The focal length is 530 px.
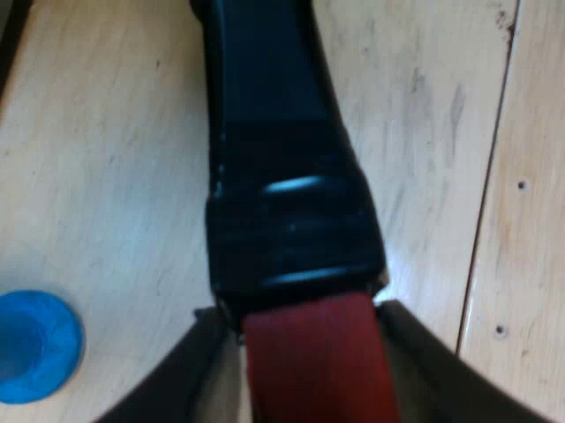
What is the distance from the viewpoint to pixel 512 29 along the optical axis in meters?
0.279

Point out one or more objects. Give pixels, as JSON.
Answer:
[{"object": "black handle", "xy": [282, 176]}]

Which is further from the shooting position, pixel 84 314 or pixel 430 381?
pixel 84 314

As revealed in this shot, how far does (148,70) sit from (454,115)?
15.9 cm

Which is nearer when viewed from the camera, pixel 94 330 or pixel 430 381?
pixel 430 381

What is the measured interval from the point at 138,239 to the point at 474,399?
0.212 metres

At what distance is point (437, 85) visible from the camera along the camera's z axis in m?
0.274

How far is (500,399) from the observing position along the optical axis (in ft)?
0.254

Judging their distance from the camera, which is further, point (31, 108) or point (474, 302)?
point (31, 108)

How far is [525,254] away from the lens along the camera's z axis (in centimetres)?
25.6

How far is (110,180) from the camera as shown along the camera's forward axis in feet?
0.885

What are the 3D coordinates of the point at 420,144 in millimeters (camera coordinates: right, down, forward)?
(65, -41, 268)

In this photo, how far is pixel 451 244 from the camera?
258 mm

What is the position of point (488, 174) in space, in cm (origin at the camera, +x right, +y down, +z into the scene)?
(9.8, -2.5, 26.4)

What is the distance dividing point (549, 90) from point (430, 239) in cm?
9.8

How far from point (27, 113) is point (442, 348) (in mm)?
257

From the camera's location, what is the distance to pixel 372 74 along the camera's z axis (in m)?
0.276

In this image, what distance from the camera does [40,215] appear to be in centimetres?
26.7
